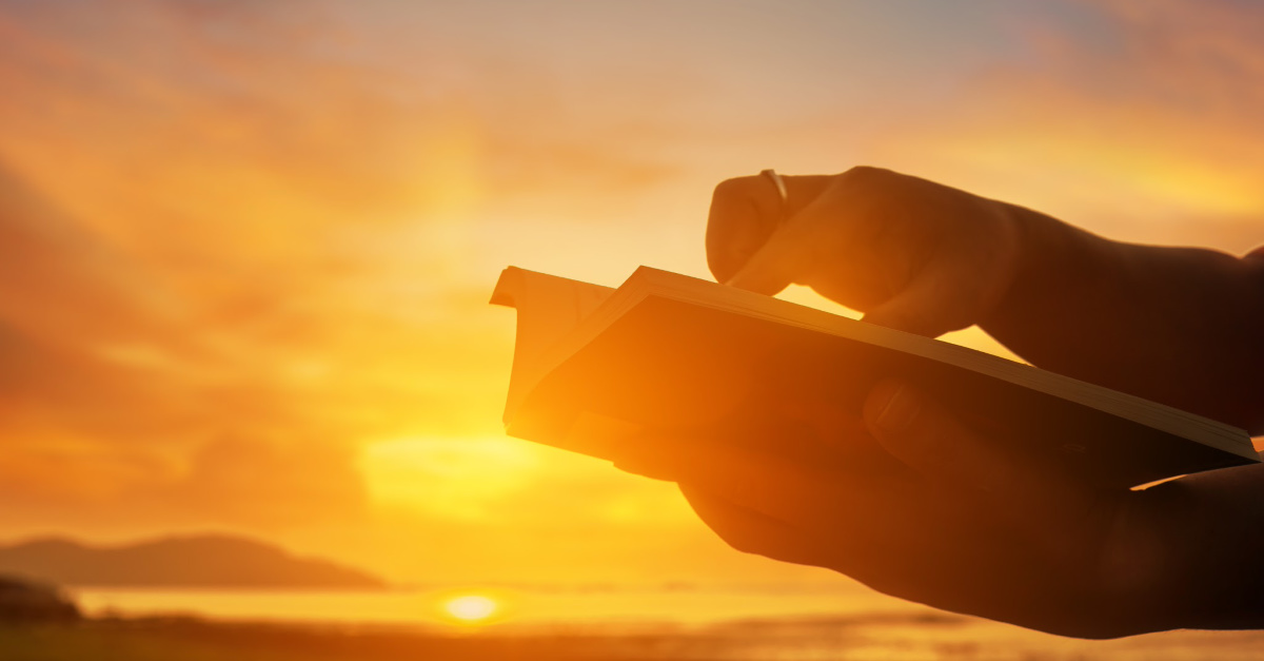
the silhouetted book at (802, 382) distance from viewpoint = 296 millimeters.
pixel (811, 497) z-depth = 314 millimeters.
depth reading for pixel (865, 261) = 439 millimeters.
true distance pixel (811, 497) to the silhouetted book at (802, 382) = 39 millimeters.
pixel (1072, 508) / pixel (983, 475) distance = 33 millimeters.
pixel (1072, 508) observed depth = 302 millimeters.
